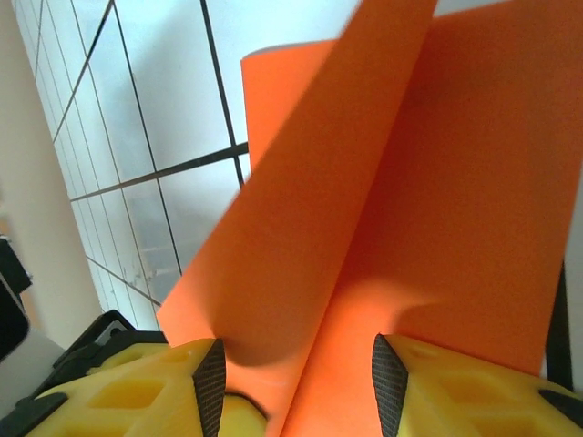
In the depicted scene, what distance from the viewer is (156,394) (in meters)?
0.07

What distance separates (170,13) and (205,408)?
0.15 meters

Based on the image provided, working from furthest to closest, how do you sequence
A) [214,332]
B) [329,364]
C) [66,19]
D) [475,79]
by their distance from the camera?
[66,19]
[329,364]
[214,332]
[475,79]

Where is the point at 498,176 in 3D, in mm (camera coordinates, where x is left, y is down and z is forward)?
(-37, -8, 64)

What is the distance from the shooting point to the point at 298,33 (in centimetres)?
9.4

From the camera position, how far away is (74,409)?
0.197ft

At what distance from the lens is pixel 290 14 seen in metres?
0.10

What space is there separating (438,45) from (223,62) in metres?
0.08

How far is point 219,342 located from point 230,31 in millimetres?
98

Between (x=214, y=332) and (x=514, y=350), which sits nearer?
(x=514, y=350)

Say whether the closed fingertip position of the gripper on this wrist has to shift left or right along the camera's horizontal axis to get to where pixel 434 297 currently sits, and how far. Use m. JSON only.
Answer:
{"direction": "right", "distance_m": 0.030}

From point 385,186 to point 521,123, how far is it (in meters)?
0.03

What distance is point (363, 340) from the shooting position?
0.10 m

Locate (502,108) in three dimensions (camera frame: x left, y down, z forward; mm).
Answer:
(-36, -19, 61)

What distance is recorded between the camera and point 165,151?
0.19 m

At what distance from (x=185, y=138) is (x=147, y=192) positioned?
0.288 ft

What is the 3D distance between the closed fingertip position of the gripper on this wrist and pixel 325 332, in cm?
2.6

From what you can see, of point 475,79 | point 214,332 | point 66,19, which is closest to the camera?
point 475,79

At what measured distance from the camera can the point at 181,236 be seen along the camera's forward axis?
207 millimetres

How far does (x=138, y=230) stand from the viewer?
11.17 inches

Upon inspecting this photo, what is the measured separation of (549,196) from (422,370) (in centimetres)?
3.9

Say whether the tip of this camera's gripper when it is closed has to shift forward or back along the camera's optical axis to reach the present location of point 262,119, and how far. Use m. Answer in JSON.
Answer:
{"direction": "forward", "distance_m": 0.021}

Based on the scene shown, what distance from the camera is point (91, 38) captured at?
0.830ft

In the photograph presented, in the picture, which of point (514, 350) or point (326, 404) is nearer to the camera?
point (514, 350)

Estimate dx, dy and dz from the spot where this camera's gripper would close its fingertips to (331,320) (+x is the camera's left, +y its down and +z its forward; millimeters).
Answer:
(-10, -3, 20)

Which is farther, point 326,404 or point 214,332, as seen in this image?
point 326,404

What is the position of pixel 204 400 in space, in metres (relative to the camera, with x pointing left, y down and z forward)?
(0.019, 0.039, 0.079)
